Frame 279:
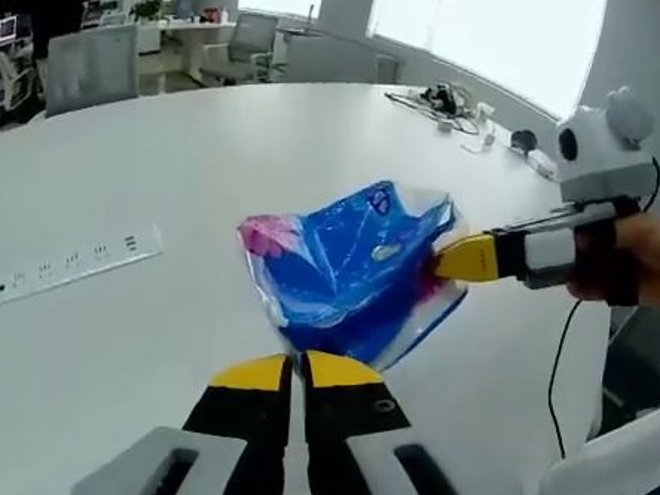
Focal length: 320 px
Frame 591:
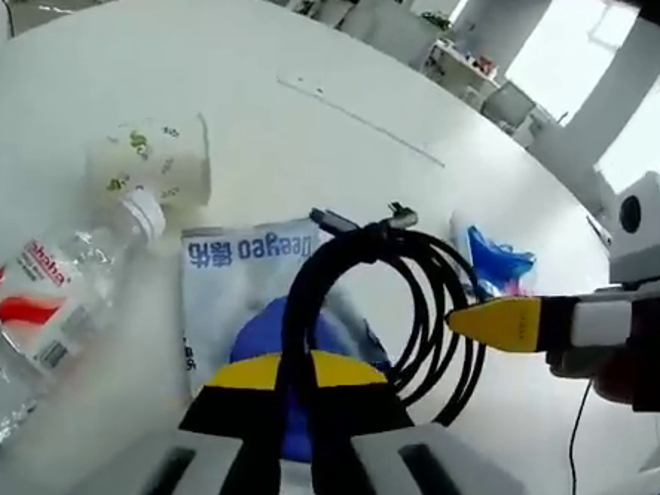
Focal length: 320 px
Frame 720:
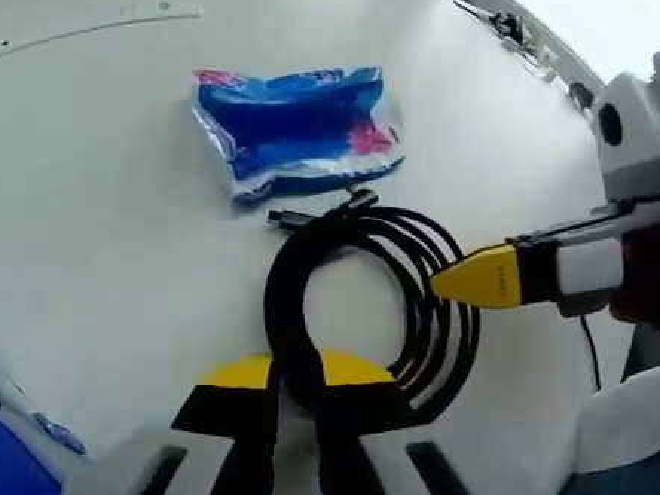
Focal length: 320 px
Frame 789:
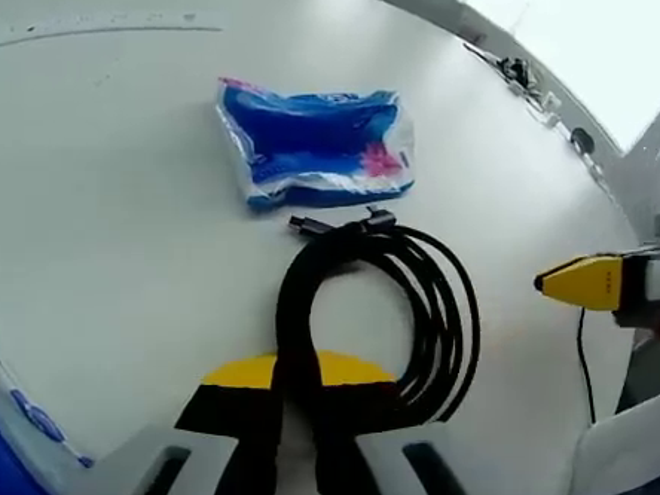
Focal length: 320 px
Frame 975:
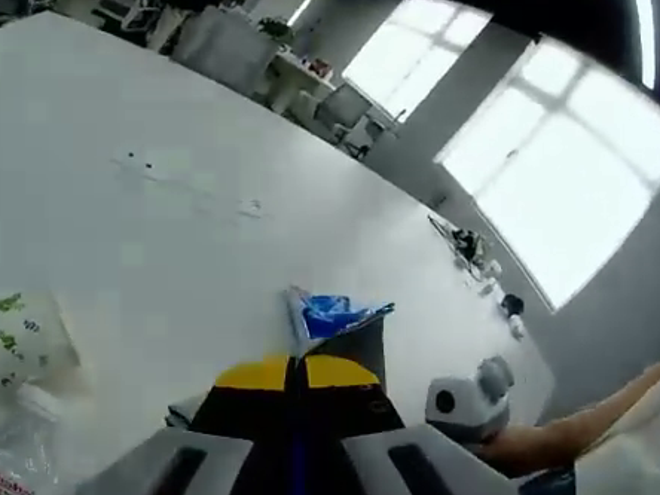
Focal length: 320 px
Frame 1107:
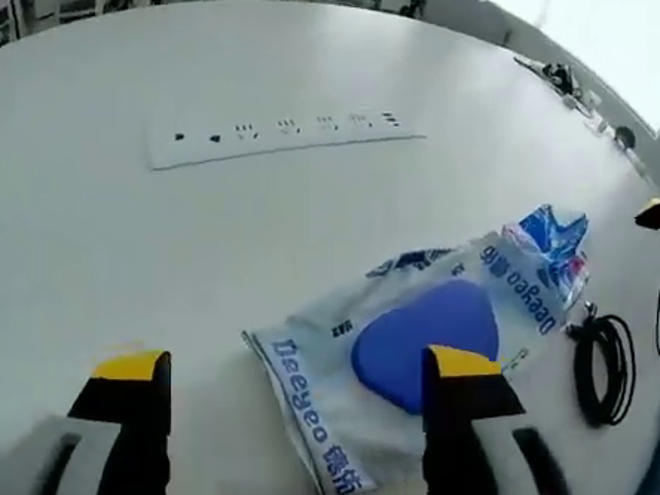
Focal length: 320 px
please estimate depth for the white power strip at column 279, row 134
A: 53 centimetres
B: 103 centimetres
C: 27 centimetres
C
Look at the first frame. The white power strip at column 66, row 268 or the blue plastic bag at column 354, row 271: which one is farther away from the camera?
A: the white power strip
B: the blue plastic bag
A
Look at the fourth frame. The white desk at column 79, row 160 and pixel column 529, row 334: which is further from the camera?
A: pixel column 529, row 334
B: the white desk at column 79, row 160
A
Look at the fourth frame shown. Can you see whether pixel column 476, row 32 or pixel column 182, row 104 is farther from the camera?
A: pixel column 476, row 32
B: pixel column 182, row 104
A
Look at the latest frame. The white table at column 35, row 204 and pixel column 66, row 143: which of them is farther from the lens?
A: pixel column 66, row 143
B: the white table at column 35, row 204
A
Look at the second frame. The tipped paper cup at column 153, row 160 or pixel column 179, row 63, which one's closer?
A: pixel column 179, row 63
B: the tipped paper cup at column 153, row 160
B
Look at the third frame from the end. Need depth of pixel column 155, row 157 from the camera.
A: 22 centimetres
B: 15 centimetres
B
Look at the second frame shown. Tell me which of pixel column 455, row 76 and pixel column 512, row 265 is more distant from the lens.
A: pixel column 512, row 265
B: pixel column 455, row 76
B
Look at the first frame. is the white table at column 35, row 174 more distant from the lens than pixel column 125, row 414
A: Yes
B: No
A
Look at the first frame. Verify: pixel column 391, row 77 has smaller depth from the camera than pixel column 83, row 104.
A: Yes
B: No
B
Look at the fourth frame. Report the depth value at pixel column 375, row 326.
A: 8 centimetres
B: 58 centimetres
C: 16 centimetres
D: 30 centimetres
C
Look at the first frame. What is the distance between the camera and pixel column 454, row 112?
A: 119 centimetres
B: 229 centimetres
A
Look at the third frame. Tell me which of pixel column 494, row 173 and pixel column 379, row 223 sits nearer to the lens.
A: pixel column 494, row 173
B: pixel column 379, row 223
B
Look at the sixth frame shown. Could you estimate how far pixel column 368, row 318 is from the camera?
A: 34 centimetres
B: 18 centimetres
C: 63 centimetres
B
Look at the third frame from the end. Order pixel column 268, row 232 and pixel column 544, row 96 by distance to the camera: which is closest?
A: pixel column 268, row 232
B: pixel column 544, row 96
A
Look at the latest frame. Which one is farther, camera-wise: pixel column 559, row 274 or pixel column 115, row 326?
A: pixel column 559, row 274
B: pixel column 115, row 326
A
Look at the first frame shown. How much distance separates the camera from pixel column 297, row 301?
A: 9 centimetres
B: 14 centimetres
B
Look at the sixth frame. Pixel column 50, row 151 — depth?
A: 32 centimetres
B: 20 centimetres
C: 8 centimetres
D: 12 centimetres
B
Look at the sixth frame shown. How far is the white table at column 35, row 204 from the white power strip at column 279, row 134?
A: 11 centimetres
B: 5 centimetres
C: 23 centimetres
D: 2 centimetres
C
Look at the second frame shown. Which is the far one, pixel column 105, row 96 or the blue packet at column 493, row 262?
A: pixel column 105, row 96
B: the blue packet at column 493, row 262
B
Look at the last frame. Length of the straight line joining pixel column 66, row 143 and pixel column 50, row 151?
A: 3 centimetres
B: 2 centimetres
B
